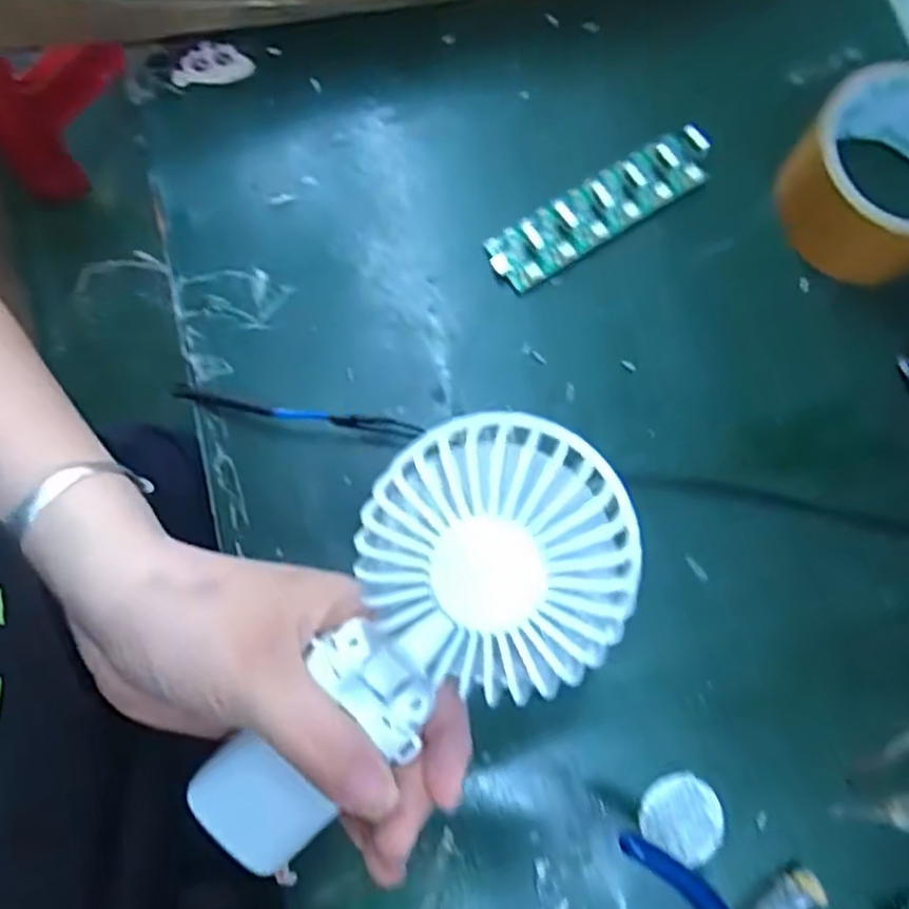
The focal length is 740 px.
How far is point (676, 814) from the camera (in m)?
0.30
